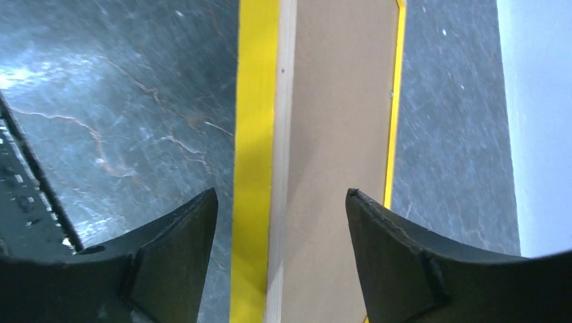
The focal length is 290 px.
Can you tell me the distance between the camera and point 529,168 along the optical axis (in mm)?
587

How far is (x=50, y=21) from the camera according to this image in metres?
0.243

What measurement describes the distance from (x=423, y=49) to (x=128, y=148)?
425mm

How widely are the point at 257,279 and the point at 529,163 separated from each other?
27.10 inches

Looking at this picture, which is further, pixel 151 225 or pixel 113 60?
pixel 113 60

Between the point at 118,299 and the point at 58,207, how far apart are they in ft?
0.850

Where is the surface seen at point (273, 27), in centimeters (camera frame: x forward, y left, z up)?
(11.2, 0.4, 5.2)

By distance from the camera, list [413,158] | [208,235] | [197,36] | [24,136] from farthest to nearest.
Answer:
[413,158] → [197,36] → [24,136] → [208,235]

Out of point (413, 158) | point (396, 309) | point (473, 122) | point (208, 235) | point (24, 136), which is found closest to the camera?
point (396, 309)

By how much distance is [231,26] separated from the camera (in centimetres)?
31.0

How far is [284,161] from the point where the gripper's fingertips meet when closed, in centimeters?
3.3

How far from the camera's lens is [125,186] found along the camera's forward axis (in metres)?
0.280

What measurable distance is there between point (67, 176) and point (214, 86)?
16.0 cm

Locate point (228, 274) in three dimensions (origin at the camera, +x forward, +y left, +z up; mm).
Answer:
(336, 65, -130)

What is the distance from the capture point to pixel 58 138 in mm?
253

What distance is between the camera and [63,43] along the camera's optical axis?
9.77 inches

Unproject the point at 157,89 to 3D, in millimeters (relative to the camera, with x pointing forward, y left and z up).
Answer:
(284, 124, 71)

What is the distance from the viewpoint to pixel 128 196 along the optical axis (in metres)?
0.282

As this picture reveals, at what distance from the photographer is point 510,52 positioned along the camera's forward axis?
1.761ft

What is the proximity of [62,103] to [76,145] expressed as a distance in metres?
0.037

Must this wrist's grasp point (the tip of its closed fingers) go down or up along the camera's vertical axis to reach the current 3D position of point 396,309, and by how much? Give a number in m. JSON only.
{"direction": "down", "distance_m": 0.026}

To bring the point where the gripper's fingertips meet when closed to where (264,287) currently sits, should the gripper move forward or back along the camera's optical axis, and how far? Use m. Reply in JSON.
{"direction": "back", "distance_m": 0.029}

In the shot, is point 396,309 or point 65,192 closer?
point 396,309

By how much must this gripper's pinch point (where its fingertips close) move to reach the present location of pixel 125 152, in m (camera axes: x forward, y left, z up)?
(0.128, 0.150, 0.026)

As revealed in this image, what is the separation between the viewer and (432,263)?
63 millimetres

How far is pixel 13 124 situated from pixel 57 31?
86 mm

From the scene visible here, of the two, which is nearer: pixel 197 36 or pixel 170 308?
pixel 170 308
